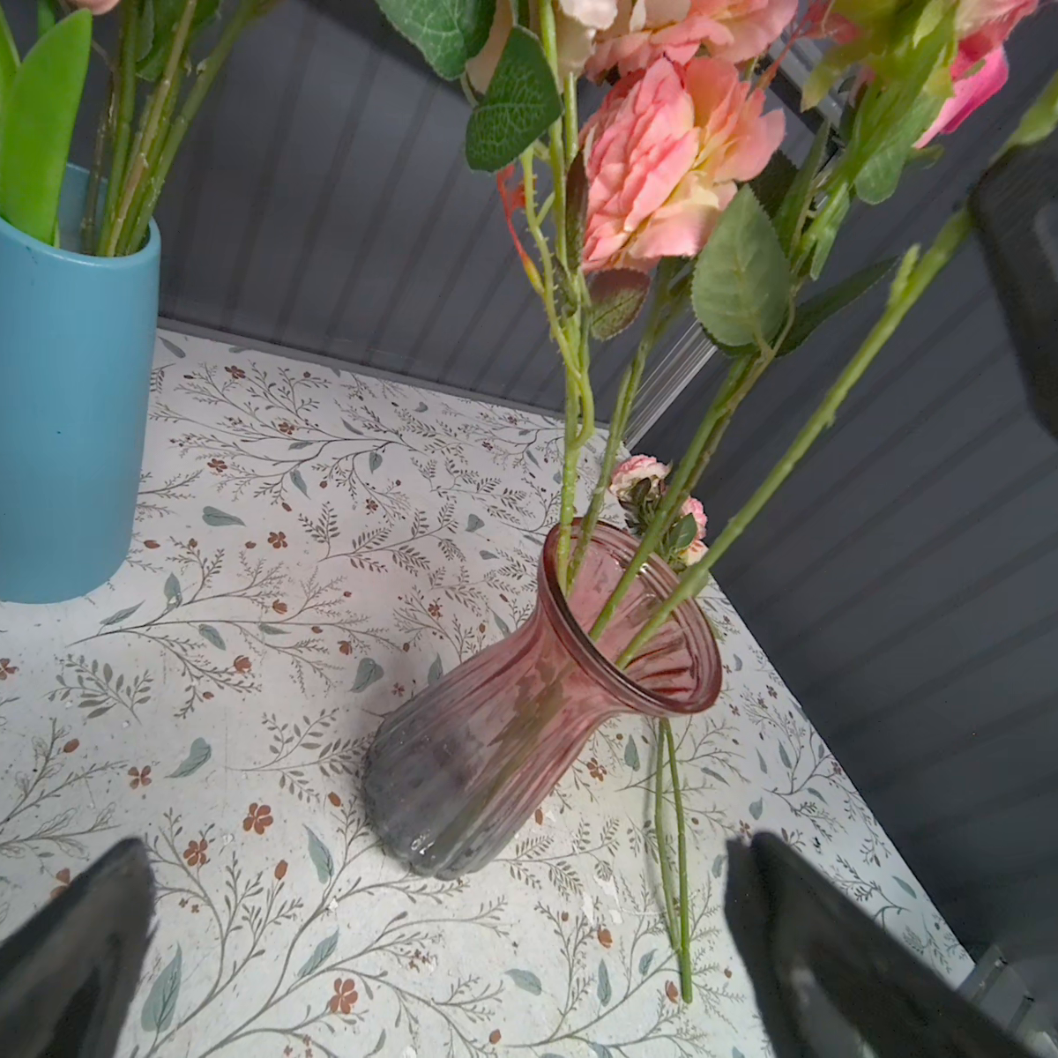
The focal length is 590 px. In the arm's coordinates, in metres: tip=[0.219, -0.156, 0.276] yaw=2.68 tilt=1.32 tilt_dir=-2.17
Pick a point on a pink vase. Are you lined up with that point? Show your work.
Pink vase: at (475, 751)
Where the gripper would land if lowered straight down: below the image
Gap right in the image ≈ 0.101 m
Gap up in the image ≈ 0.117 m
Image right, in the arm's axes = (cos(yaw), sin(yaw)) = (cos(2.68), sin(2.68)) = (-0.895, 0.445)
Image up, in the arm's axes = (-sin(yaw), cos(yaw)) = (-0.445, -0.895)
Move = gap right × image right + gap up × image up = 0.101 × (-0.895, 0.445) + 0.117 × (-0.445, -0.895) = (-0.142, -0.060) m
Target = tip + move = (0.219, -0.156) + (-0.142, -0.060) = (0.077, -0.216) m
Distance to move = √((-0.142)² + (-0.060)²) = 0.154 m
Lined up (within 0.02 m)? 0.154 ≥ 0.02, so no
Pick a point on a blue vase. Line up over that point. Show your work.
Blue vase: at (47, 314)
Where the gripper would land if lowered straight down: below the image
Gap right in the image ≈ -0.138 m
Gap up in the image ≈ 0.196 m
Image right, in the arm's axes = (cos(yaw), sin(yaw)) = (cos(2.68), sin(2.68)) = (-0.895, 0.445)
Image up, in the arm's axes = (-sin(yaw), cos(yaw)) = (-0.445, -0.895)
Move = gap right × image right + gap up × image up = -0.138 × (-0.895, 0.445) + 0.196 × (-0.445, -0.895) = (0.036, -0.237) m
Target = tip + move = (0.219, -0.156) + (0.036, -0.237) = (0.255, -0.393) m
Distance to move = √(0.036² + (-0.237)²) = 0.240 m
Lined up before moving (within 0.02 m)? 0.240 ≥ 0.02, so no
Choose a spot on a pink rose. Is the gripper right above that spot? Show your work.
Pink rose: at (681, 137)
Where the gripper would land if lowered straight down: below the image
Gap right in the image ≈ 0.045 m
Gap up in the image ≈ 0.190 m
Image right, in the arm's axes = (cos(yaw), sin(yaw)) = (cos(2.68), sin(2.68)) = (-0.895, 0.445)
Image up, in the arm's axes = (-sin(yaw), cos(yaw)) = (-0.445, -0.895)
Move = gap right × image right + gap up × image up = 0.045 × (-0.895, 0.445) + 0.190 × (-0.445, -0.895) = (-0.125, -0.150) m
Target = tip + move = (0.219, -0.156) + (-0.125, -0.150) = (0.094, -0.306) m
Distance to move = √((-0.125)² + (-0.150)²) = 0.195 m
Lined up (within 0.02 m)? 0.195 ≥ 0.02, so no
